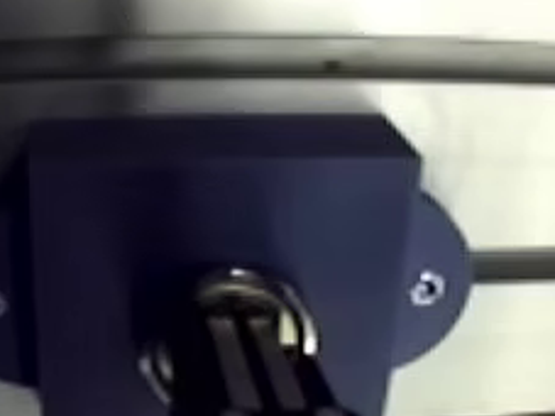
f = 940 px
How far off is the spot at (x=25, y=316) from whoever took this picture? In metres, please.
approx. 0.188 metres
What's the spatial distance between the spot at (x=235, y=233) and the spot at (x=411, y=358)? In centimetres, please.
approx. 6.3 centimetres
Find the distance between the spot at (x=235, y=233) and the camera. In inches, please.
approx. 7.0 inches
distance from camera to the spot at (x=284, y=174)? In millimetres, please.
approx. 175 millimetres
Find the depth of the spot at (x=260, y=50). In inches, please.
approx. 7.6 inches
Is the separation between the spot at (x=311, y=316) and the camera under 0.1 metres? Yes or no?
no
